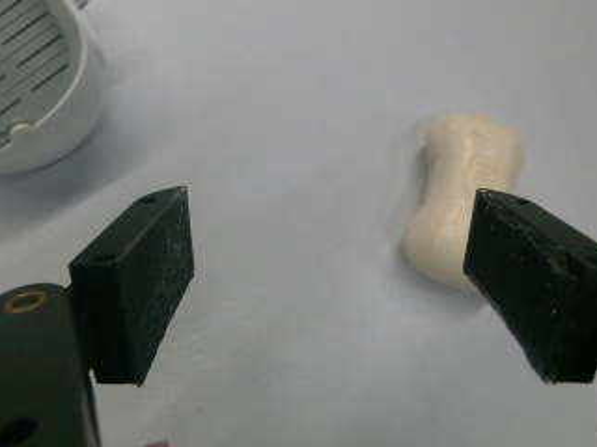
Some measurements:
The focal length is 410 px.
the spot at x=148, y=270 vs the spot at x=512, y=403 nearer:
The spot at x=148, y=270
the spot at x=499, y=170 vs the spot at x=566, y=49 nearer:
The spot at x=499, y=170
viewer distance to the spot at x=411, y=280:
198 millimetres
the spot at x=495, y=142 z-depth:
194 millimetres
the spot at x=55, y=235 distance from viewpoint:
191 millimetres
